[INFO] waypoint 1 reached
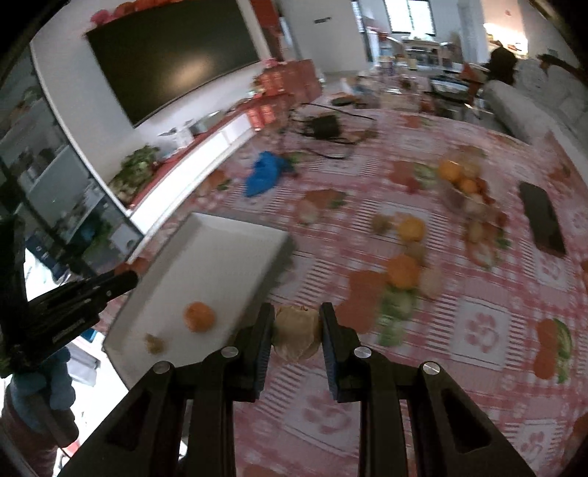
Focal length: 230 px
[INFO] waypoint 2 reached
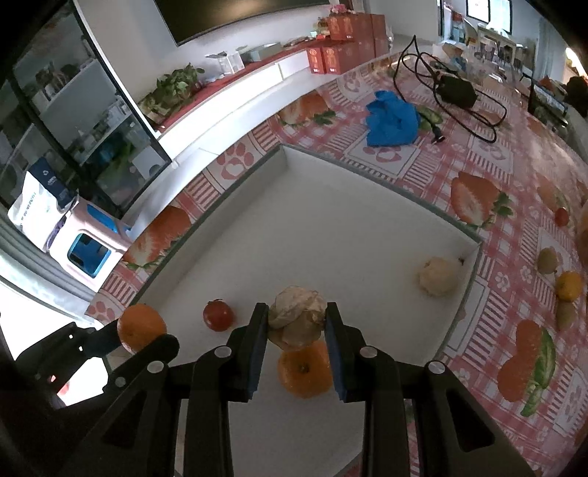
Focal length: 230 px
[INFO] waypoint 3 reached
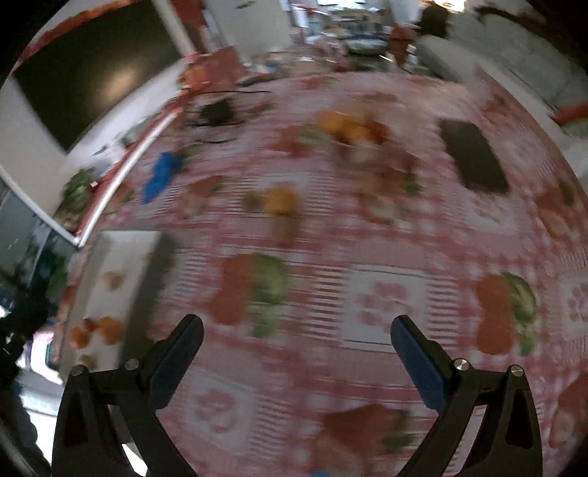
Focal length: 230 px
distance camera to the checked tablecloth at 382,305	6.7 in
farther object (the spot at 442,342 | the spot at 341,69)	The spot at 341,69
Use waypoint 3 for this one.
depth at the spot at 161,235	9.3 in
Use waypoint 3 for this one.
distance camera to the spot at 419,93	12.8 in
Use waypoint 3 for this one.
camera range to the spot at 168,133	17.6 in
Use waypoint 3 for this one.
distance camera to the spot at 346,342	6.4 in
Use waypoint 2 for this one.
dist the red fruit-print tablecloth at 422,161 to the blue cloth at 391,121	2.7 in
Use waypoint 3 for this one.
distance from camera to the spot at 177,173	14.2 in
